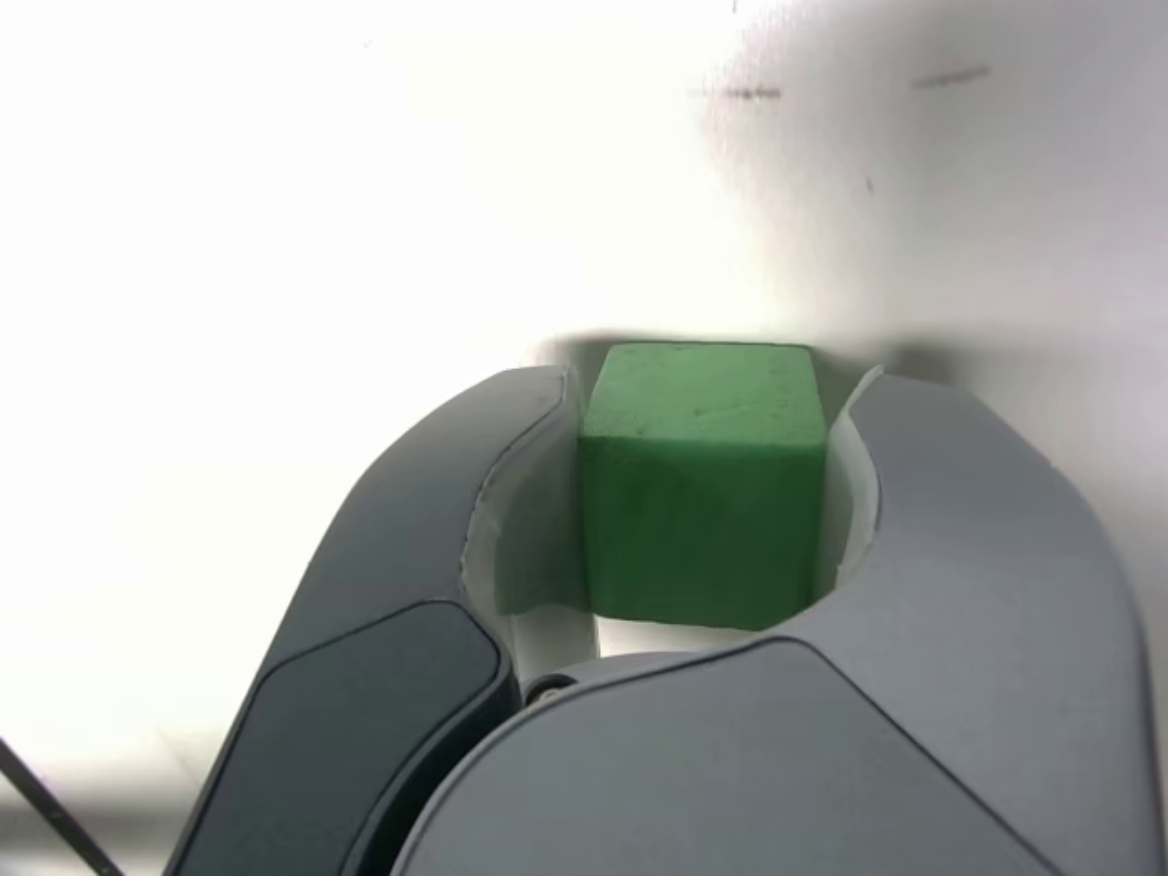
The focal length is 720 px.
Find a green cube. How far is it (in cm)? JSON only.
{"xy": [701, 479], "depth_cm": 11.2}
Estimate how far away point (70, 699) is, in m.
0.275
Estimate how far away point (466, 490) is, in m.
0.090
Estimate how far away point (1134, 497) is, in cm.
14.5
